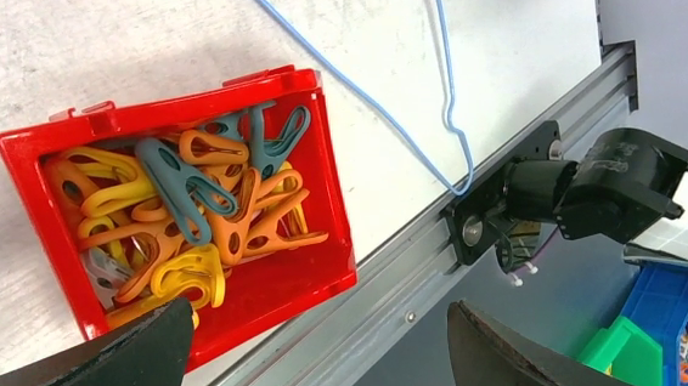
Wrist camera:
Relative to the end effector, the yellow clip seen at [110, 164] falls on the left.
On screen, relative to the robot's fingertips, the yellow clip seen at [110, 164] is higher.
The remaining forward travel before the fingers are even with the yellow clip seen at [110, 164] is 0.098 m.
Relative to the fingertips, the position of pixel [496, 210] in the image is higher.
